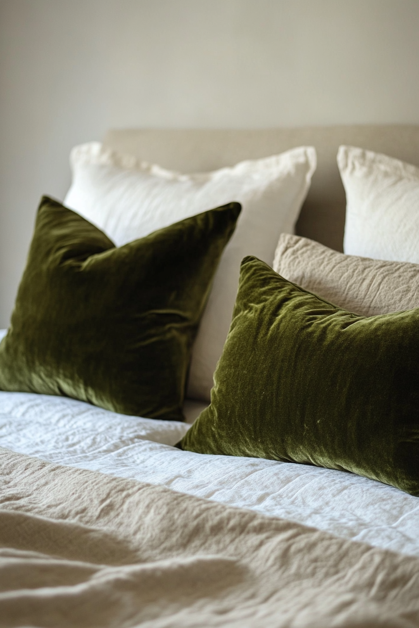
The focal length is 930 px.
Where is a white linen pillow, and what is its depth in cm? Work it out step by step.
Position in the image: (184, 196)
Edge pixels: (71, 168), (273, 251)
Span in the image = √((273 − 71)² + (251 − 168)²) = 218 px
Actual span ≈ 54.0 cm
Distance from the camera = focal length × actual span / span in the image = 930 × 54.0 / 218 = 230.4 cm
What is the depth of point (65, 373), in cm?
204.6
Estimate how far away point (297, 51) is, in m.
2.443
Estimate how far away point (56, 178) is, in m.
3.020
